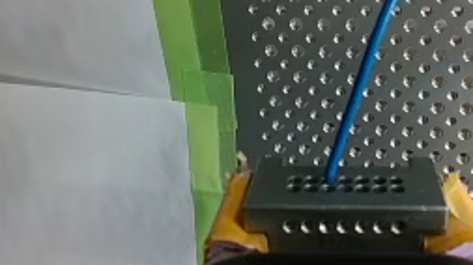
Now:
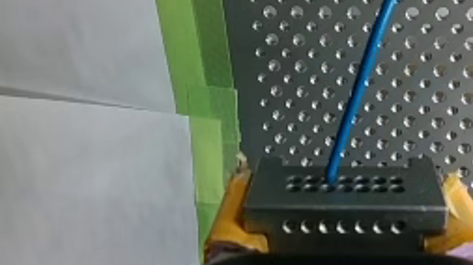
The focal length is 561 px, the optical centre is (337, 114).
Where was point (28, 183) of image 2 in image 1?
[23, 172]
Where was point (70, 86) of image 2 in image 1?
[63, 73]
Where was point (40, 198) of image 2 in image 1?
[34, 187]
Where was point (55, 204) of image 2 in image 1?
[50, 193]
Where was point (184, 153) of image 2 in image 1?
[179, 141]
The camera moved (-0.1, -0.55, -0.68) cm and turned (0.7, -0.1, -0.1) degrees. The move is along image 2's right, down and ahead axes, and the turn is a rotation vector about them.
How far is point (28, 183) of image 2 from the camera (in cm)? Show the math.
In image 1: (23, 172)
Lens distortion: small
Corrected for the turn = (23, 172) rotated by (-0.7, 0.1, 0.1) degrees = (24, 178)
Disparity in y = 178 - 183 = -5 px, too small to triangulate
Estimated depth: about 51.6 cm
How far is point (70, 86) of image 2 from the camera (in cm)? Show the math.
In image 1: (63, 73)
Lens distortion: small
Corrected for the turn = (63, 73) rotated by (-0.7, 0.1, 0.1) degrees = (65, 79)
Disparity in y = 79 - 86 = -7 px, too small to triangulate
Estimated depth: about 45.6 cm
